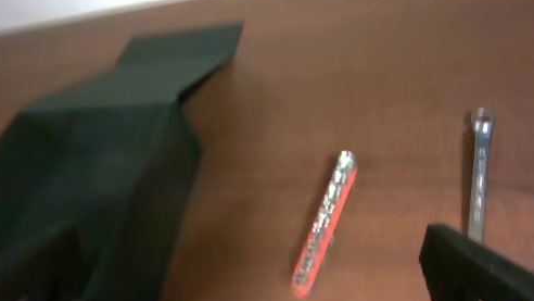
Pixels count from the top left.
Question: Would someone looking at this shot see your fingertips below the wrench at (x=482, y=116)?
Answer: Yes.

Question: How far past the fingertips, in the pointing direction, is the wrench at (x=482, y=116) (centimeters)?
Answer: Counting only the direction the gripper points, the wrench at (x=482, y=116) is ahead of the jaw tips by 22.7 centimetres.

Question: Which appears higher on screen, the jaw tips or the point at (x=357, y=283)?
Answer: The jaw tips are higher in the image.

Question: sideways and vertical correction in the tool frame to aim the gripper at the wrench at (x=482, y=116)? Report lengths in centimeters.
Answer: To center the wrench at (x=482, y=116) on the tool axis, the gripper moves 21.7 centimetres to the right and 7.1 centimetres down.

